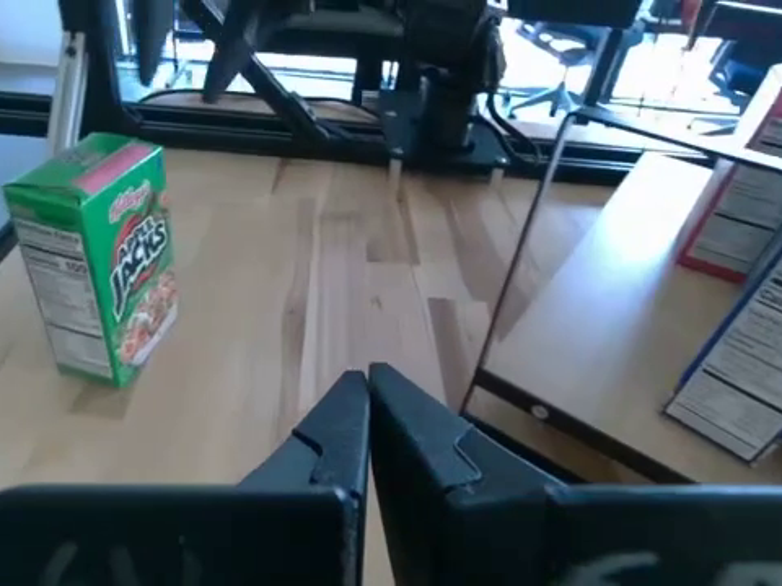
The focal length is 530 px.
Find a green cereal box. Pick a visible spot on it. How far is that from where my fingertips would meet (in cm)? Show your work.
Where the fingertips would meet: at (370, 384), depth ≈ 10.9 cm
Green cereal box: at (87, 202), depth ≈ 23.4 cm
Forward = object depth - fingertip depth = 23.4 - 10.9 = 12.5 cm
Right of the fingertips ≈ -11.3 cm
Down from the fingertips ≈ -5.9 cm
Straight-line distance = sqrt(forward^2 + right^2 + down^2) = sqrt(12.5^2 + (-11.3)^2 + (-5.9)^2) = 17.9 cm
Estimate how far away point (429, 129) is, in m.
0.557
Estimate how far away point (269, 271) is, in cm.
40.6
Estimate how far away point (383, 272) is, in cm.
41.4
